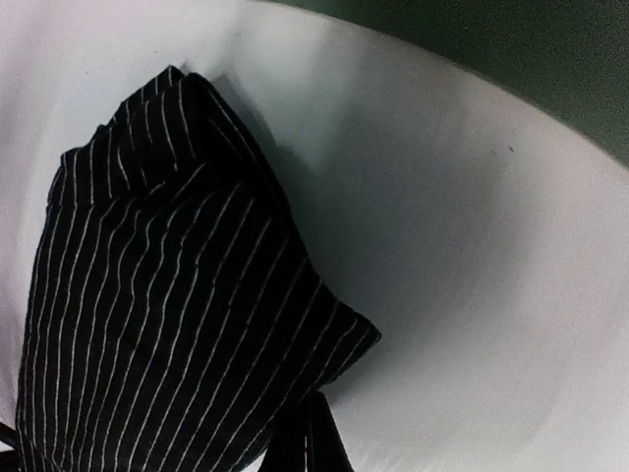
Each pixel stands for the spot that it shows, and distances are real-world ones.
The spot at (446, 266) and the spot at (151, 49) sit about 12.0 centimeters from each other.
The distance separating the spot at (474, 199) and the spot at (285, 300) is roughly 5.9 centimeters.
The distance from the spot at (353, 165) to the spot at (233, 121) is 3.7 centimeters.
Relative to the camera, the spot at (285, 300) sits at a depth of 9.3 centimeters.
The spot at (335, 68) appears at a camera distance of 8.8 centimeters.
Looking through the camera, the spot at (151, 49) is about 9.9 centimeters away.
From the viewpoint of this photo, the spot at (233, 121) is 9.3 centimeters away.
